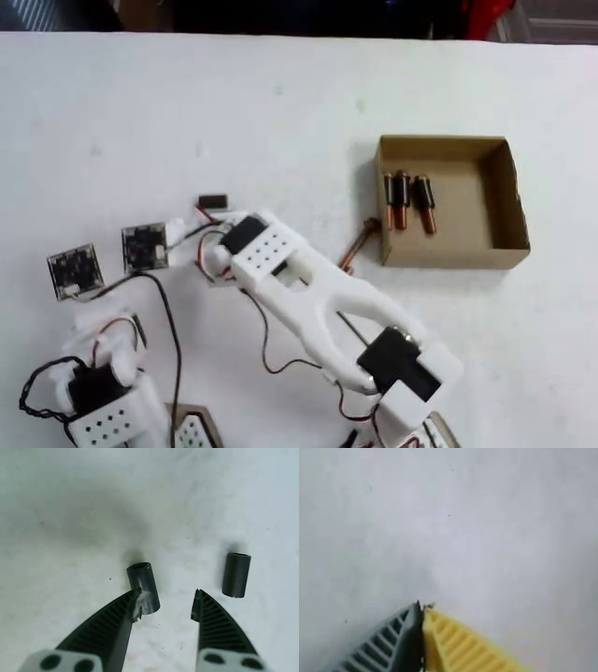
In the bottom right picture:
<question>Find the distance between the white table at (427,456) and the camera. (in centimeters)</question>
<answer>Approximately 16 centimeters.</answer>
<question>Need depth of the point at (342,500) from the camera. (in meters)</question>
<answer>Approximately 0.16 meters.</answer>
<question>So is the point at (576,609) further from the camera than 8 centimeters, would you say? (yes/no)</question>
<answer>Yes.</answer>
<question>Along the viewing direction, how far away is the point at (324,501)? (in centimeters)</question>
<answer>Approximately 16 centimeters.</answer>
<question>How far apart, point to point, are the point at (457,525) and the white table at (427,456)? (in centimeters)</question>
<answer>Approximately 3 centimeters.</answer>
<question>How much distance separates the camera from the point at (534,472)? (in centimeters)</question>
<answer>Approximately 16 centimeters.</answer>
